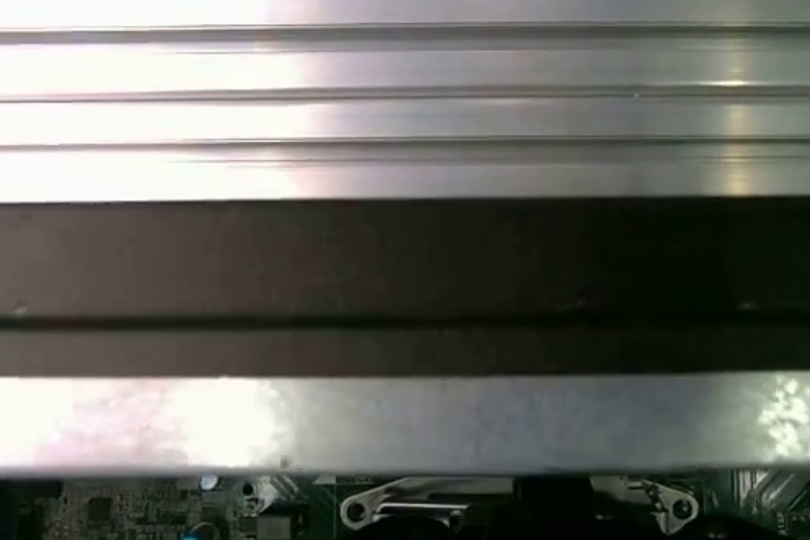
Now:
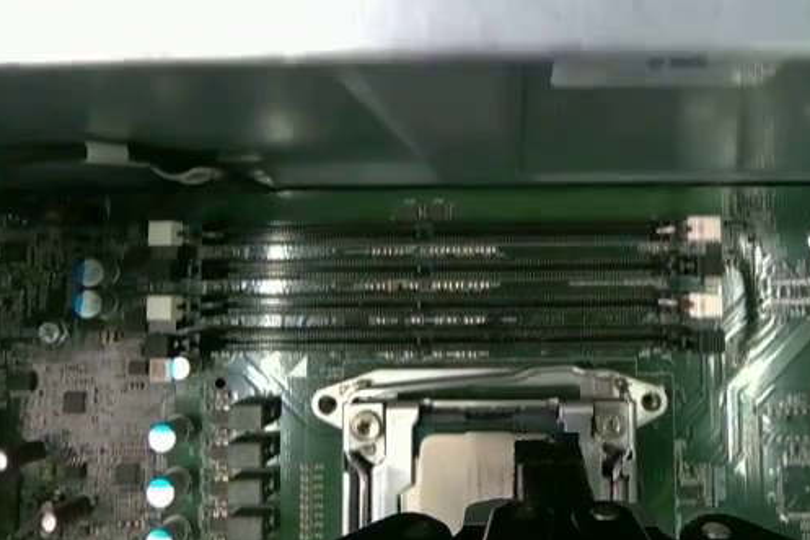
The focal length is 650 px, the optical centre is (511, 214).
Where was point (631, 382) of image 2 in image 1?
[663, 490]
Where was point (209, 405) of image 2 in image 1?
[236, 512]
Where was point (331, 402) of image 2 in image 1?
[359, 509]
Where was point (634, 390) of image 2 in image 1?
[666, 498]
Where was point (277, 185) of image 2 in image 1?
hidden
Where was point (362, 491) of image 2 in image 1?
out of view
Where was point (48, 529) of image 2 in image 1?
out of view
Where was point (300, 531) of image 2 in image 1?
out of view
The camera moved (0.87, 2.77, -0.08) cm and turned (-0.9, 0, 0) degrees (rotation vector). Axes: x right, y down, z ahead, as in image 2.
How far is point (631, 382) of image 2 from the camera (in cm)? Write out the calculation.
Same point in image 1: (663, 490)
Lens distortion: small
With the camera's turn undone = (663, 490) rotated by (0.9, 0, 0) degrees = (662, 478)
Shift in y = 478 - 382 = 96 px
Pixels from centre = 478 - 214 = 264 px
Depth = (focal length · move down - pixels from centre · move ahead) / shift = (650 · 2.77 - 264 · (-0.08)) / 96 = (1800.5 - (-21.12)) / 96 = 1821.62 / 96 = 19.0 cm
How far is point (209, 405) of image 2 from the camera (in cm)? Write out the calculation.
Same point in image 1: (236, 512)
Lens distortion: small
With the camera's turn undone = (236, 512) rotated by (0.9, 0, 0) degrees = (238, 500)
Shift in y = 500 - 405 = 95 px
Pixels from centre = 500 - 214 = 286 px
Depth = (focal length · move down - pixels from centre · move ahead) / shift = (650 · 2.77 - 286 · (-0.08)) / 95 = (1800.5 - (-22.88)) / 95 = 1823.38 / 95 = 19.2 cm
